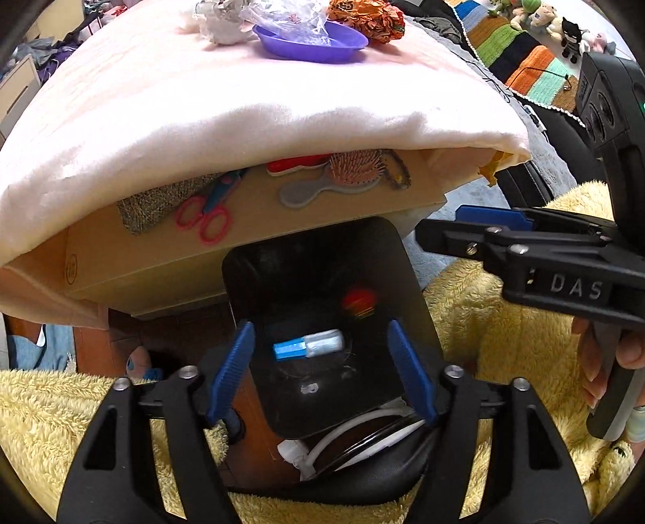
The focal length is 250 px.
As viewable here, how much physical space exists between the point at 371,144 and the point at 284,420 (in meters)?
0.224

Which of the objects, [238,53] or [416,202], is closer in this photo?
[238,53]

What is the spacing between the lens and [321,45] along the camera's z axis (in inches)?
3.96

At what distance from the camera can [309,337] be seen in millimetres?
217

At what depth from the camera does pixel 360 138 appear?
0.381 feet

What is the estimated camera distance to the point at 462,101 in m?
0.132

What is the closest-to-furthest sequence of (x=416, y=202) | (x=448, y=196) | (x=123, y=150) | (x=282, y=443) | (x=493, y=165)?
(x=123, y=150), (x=493, y=165), (x=416, y=202), (x=282, y=443), (x=448, y=196)

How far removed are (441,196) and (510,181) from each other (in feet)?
2.050

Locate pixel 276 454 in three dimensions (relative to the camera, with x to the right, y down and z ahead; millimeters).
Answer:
(-84, 352, 340)

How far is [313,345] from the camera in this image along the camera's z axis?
21.2 centimetres

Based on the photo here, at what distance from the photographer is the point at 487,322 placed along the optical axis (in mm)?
229

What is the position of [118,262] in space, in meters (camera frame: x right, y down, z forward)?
(-0.213, 0.003, 0.193)

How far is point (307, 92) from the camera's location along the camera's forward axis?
100mm

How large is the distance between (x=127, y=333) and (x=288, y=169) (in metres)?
0.433

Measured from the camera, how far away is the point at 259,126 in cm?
9.8

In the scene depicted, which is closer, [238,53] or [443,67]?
[238,53]

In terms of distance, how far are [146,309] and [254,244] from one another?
264mm

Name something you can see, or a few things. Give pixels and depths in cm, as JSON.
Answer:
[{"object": "blurred red-orange wrapper", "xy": [359, 302], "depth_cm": 23.9}, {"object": "black square bin", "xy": [250, 274], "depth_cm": 22.6}]
